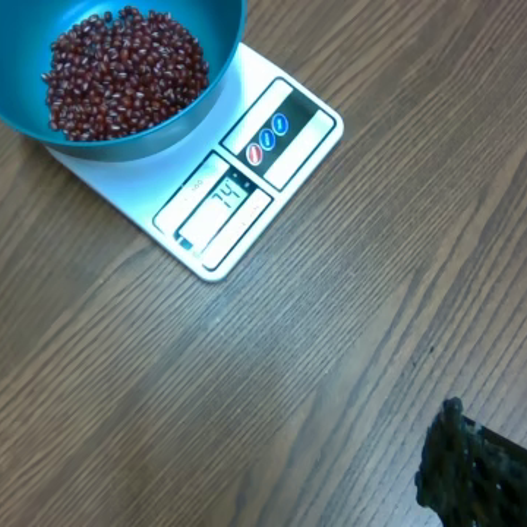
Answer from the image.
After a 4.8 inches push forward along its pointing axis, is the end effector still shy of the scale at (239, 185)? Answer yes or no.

Yes.

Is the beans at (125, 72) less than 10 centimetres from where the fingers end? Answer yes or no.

No.

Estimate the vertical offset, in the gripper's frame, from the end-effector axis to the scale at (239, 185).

0.9 inches down.

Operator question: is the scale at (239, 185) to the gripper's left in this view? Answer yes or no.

No.

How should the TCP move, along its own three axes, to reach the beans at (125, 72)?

2.1 inches left, then 1.9 inches up, then 10.6 inches forward.

